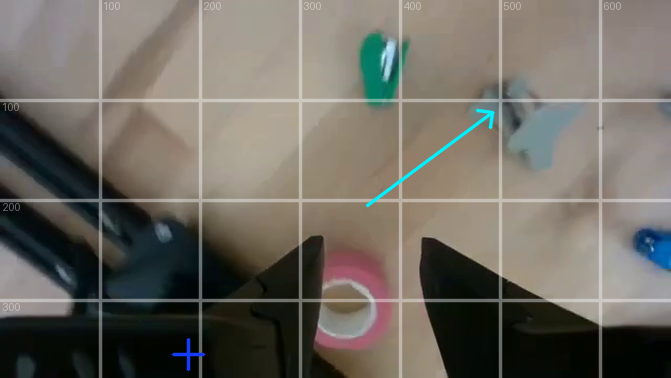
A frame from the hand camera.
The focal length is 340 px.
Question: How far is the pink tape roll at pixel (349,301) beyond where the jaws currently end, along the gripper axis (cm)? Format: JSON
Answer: {"value_cm": 10.5}

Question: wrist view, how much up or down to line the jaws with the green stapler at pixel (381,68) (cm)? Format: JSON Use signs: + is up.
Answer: {"up_cm": 5.6}

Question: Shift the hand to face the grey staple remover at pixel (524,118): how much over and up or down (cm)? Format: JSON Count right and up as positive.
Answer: {"right_cm": 10.2, "up_cm": 2.7}

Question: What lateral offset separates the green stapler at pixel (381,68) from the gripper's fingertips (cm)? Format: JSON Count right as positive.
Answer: {"right_cm": 1.4}

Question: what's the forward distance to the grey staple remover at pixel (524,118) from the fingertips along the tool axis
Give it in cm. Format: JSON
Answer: {"value_cm": 11.1}

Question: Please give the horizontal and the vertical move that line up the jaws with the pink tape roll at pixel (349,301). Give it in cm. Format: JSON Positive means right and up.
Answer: {"right_cm": -0.2, "up_cm": -10.0}

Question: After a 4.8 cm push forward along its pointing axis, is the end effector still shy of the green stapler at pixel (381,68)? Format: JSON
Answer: {"value": true}

